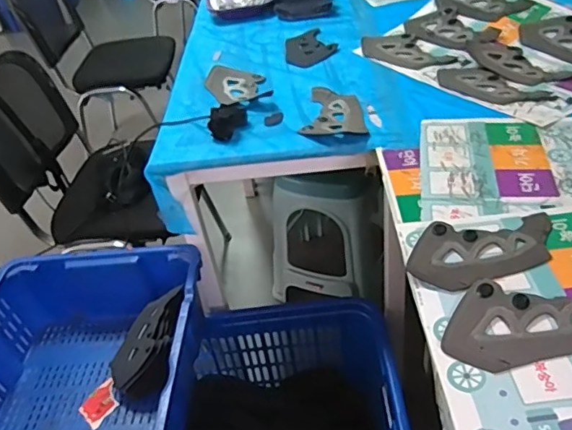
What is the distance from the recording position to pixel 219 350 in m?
1.26

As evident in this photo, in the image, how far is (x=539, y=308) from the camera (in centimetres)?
60.9

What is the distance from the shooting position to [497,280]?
2.152 ft

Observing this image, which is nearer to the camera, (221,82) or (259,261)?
(221,82)

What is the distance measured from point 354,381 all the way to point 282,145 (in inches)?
24.00

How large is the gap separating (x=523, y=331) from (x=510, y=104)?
588 millimetres

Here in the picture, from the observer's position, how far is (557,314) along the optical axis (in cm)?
60.0

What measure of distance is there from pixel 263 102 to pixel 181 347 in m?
0.54

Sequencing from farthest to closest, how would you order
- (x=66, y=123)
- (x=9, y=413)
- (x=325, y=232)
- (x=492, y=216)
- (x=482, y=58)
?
1. (x=325, y=232)
2. (x=66, y=123)
3. (x=482, y=58)
4. (x=9, y=413)
5. (x=492, y=216)

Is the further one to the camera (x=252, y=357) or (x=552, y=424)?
(x=252, y=357)

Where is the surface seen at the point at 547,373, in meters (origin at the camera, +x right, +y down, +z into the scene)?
(0.282, 0.171, 0.543)

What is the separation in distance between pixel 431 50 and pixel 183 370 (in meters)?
0.91

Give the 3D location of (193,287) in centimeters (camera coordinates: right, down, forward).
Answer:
(-18.2, 14.8, 105.0)

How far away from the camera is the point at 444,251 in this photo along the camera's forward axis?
0.71m

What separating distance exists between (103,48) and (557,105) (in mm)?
2154

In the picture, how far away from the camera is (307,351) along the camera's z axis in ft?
4.12

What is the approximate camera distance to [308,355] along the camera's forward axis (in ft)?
4.14

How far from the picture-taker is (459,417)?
513 mm

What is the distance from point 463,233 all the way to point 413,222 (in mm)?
74

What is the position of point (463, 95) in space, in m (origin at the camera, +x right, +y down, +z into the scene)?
(0.367, -0.241, 1.100)

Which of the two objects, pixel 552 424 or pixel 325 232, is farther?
pixel 325 232

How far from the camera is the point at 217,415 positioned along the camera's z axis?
117.8 centimetres

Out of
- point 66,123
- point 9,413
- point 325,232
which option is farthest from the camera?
point 325,232
